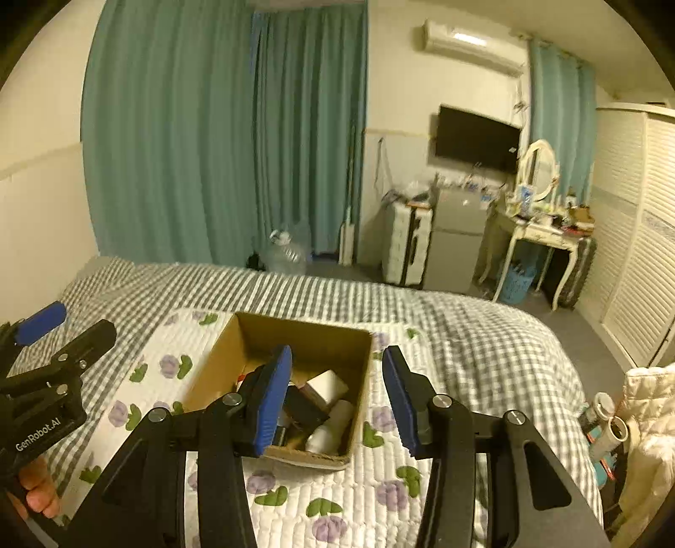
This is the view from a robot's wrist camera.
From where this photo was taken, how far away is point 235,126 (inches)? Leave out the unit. 62.7
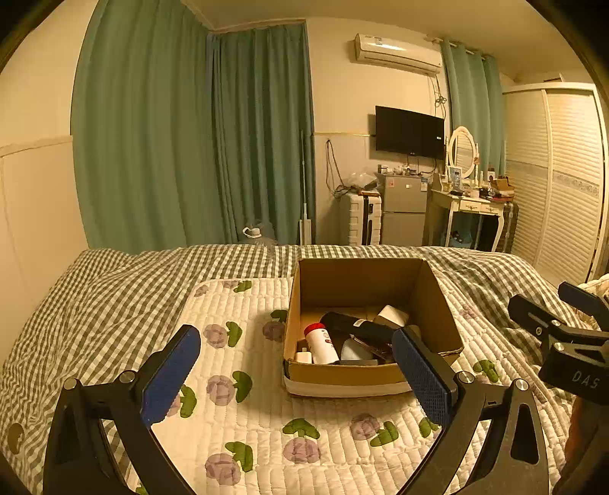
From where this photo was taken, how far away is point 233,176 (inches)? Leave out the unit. 83.8
